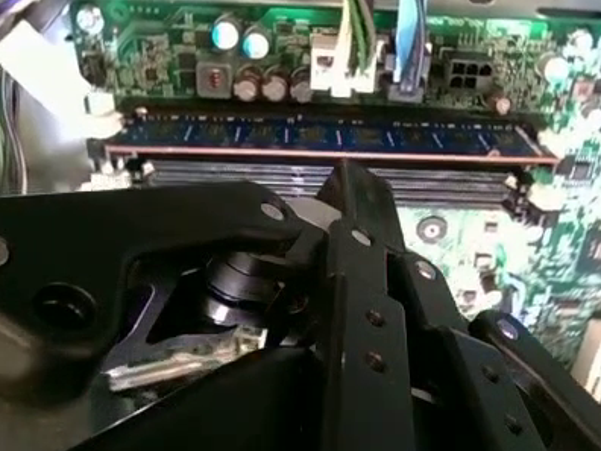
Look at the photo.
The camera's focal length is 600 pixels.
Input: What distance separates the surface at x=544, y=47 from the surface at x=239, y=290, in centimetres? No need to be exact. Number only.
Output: 14
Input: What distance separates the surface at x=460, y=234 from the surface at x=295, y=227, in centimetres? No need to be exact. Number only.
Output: 13
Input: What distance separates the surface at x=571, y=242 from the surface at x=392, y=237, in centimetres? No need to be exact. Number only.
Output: 13
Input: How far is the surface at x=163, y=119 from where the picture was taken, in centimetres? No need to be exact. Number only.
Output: 19
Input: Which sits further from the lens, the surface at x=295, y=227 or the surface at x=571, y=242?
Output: surface at x=571, y=242
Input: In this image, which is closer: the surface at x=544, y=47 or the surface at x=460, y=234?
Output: surface at x=544, y=47
